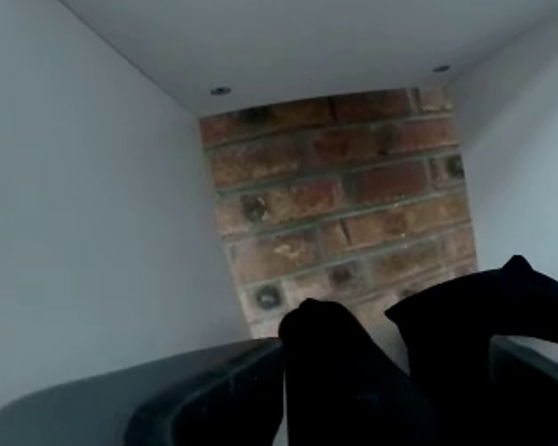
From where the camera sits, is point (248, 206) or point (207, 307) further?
point (248, 206)

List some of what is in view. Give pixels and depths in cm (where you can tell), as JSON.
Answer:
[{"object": "brick back wall", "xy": [343, 204], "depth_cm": 33.6}, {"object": "black fabric bag", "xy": [510, 304]}]

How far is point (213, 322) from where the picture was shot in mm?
178

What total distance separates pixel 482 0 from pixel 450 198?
292mm

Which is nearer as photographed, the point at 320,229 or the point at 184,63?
the point at 184,63

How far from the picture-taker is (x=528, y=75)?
0.388 feet

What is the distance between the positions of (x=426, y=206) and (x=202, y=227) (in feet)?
0.936

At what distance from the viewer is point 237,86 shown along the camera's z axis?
0.638 feet

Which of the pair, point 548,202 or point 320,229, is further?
point 320,229

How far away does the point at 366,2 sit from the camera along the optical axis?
0.105m

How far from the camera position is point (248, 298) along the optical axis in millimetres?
354

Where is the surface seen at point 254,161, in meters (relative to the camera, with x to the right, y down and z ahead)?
(-0.032, -0.073, 0.335)

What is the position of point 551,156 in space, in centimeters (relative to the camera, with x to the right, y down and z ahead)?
(18.1, -4.7, 11.6)

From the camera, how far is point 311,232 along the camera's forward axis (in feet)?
1.118

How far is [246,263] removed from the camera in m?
0.349

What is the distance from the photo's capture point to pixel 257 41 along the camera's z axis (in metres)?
0.139

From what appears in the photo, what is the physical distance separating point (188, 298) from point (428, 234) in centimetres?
31.4

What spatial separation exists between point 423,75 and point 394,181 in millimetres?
156
